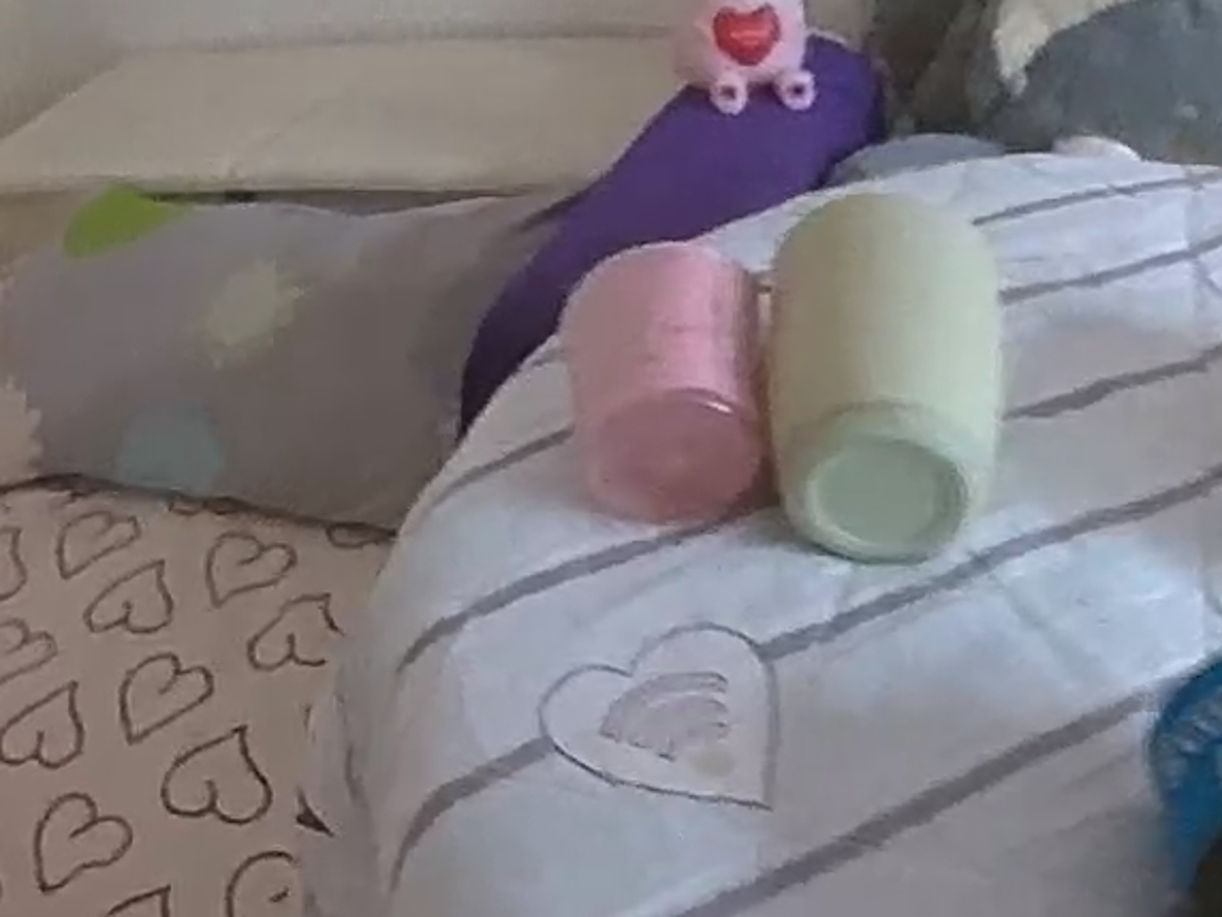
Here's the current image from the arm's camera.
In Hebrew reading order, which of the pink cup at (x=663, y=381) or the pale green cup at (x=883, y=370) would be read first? the pale green cup
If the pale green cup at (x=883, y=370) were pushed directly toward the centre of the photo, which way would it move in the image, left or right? left
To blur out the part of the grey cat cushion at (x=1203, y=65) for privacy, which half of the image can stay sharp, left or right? left
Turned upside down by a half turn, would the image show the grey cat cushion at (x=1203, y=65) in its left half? yes
